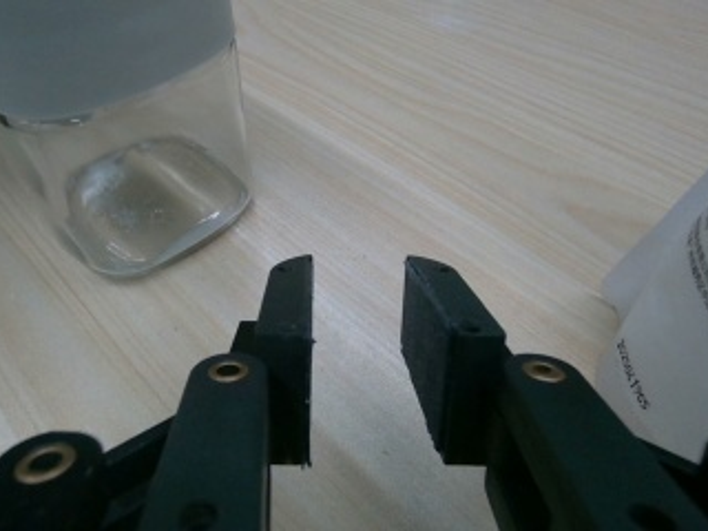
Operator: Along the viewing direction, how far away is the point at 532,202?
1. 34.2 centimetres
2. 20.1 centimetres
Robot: 2
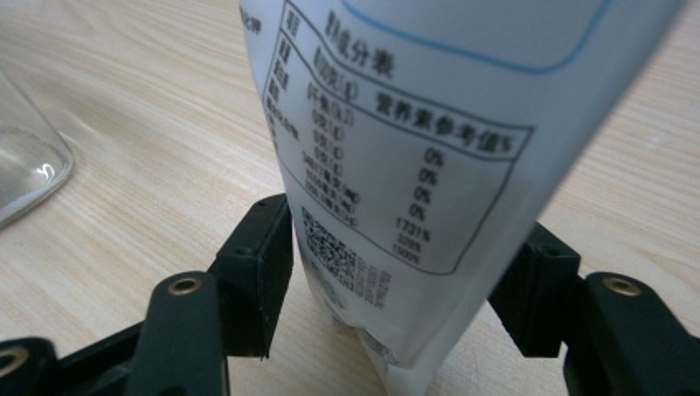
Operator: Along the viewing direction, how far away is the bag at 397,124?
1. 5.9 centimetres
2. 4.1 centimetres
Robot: 2
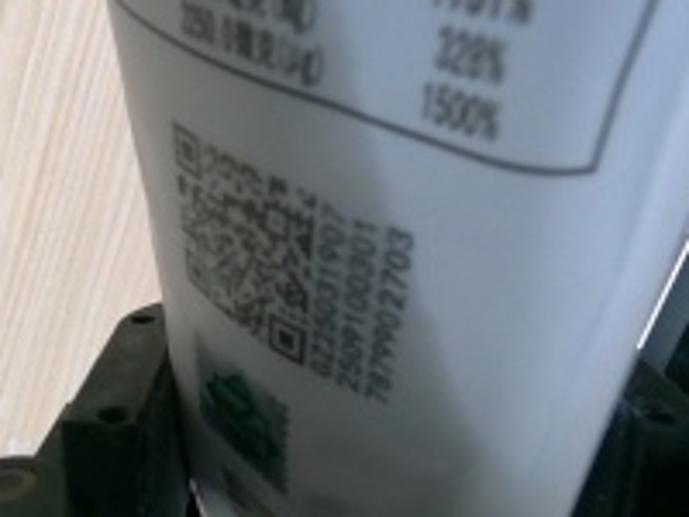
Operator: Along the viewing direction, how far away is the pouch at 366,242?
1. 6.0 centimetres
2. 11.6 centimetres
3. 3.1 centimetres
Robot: 1
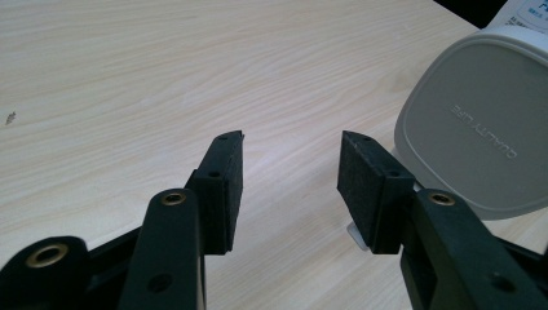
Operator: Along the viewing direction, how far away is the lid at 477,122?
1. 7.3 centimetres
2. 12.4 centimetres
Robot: 2
